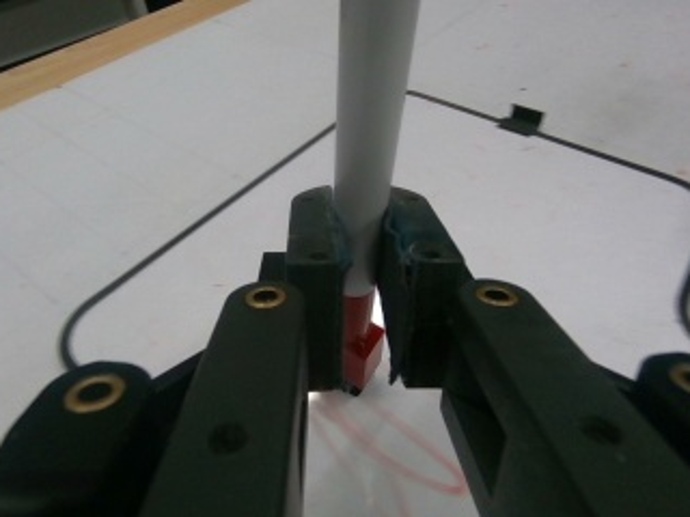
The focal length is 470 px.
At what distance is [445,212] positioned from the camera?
188 mm

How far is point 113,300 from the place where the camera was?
0.528 ft

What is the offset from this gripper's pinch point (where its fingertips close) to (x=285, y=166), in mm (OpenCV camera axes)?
(-28, -37, 103)

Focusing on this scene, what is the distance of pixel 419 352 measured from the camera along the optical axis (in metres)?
0.086

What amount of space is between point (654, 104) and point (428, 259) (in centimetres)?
23.7

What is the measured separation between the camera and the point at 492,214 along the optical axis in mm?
187

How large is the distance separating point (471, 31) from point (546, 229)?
7.71 inches

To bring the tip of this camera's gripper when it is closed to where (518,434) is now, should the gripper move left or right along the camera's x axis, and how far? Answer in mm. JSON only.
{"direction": "right", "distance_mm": 20}

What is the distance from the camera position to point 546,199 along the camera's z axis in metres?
0.193

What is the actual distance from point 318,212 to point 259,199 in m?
0.102

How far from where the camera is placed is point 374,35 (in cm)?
7.7

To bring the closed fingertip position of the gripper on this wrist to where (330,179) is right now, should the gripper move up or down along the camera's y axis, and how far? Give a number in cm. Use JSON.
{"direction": "up", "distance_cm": 3.0}

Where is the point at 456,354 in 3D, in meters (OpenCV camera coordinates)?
(0.019, 0.017, 0.083)

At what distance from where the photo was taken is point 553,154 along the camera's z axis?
214 millimetres

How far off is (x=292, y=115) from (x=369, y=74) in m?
0.176

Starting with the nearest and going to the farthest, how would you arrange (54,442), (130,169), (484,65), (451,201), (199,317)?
1. (54,442)
2. (199,317)
3. (451,201)
4. (130,169)
5. (484,65)

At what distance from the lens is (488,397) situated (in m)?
0.066

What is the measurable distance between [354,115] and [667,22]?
344 mm

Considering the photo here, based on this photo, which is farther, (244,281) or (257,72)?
(257,72)

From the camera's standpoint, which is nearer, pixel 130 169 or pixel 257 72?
pixel 130 169

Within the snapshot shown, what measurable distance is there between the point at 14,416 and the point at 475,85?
261mm

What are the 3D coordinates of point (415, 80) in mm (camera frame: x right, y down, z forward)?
(40, -103, 272)

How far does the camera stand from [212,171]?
216 mm

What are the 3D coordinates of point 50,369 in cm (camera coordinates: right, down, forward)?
(-9.5, 3.6, 14.6)

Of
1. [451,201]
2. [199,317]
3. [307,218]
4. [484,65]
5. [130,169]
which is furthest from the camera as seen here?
[484,65]

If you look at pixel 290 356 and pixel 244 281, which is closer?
pixel 290 356

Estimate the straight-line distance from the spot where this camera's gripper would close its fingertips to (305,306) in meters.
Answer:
0.036
